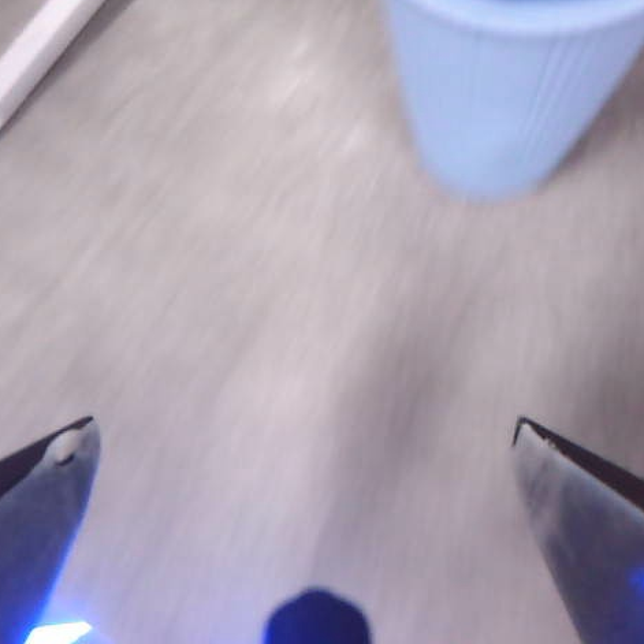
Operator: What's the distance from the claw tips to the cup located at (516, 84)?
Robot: approx 0.112 m
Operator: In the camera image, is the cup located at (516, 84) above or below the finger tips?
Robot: above
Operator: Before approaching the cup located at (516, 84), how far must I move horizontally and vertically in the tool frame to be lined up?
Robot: right 0.058 m and up 0.070 m
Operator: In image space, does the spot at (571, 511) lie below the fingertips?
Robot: yes
